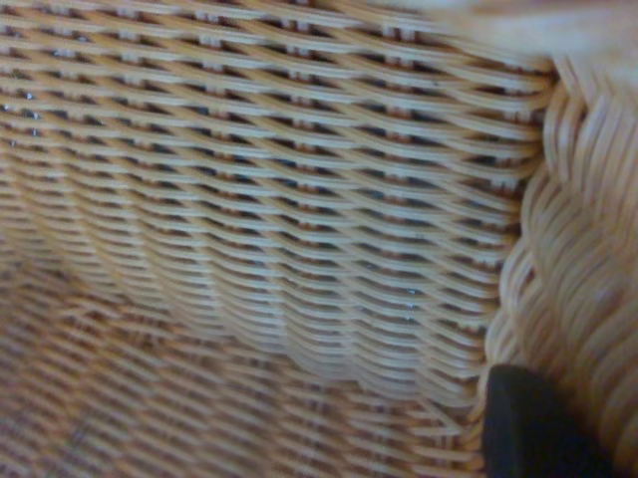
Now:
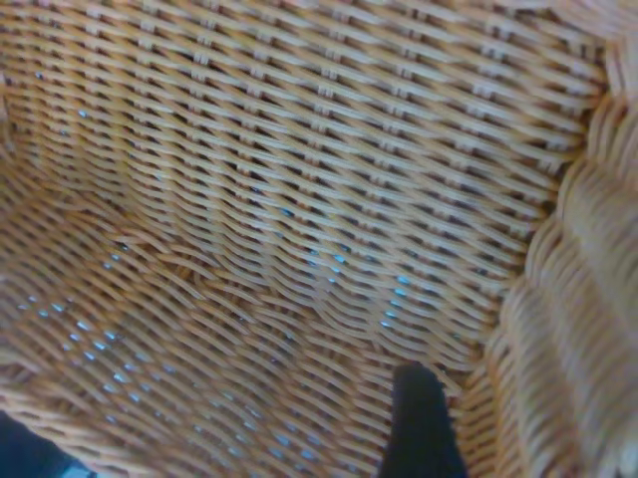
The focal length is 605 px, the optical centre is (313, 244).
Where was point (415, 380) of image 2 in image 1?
on the gripper
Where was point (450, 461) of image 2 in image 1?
on the gripper
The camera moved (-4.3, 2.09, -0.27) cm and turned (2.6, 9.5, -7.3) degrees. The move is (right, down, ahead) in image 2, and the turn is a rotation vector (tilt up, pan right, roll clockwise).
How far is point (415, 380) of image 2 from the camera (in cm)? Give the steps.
In image 1: it moves with the camera, so can't triangulate
Depth ≈ 11.4 cm
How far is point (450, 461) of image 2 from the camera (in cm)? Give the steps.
In image 1: it moves with the camera, so can't triangulate
Depth ≈ 8.8 cm
